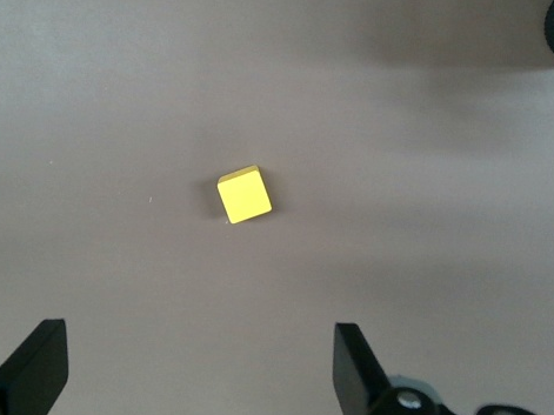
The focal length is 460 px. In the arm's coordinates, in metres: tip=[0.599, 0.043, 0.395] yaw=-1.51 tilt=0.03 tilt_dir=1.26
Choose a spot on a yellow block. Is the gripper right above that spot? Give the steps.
Yellow block: at (244, 193)
Spot straight below the gripper: (231, 189)
Error right in the image ≈ 0.015 m
Error up in the image ≈ -0.005 m
Image right, in the arm's axes = (cos(yaw), sin(yaw)) = (cos(-1.51), sin(-1.51)) = (0.061, -0.998)
Image up, in the arm's axes = (-sin(yaw), cos(yaw)) = (0.998, 0.061)
Move = error right × image right + error up × image up = 0.015 × (0.061, -0.998) + (-0.005) × (0.998, 0.061) = (-0.004, -0.015) m
Target = tip + move = (0.599, 0.043) + (-0.004, -0.015) = (0.595, 0.028) m
Distance to move = √((-0.004)² + (-0.015)²) = 0.016 m
Lined up (within 0.02 m)? 0.016 < 0.02, so yes
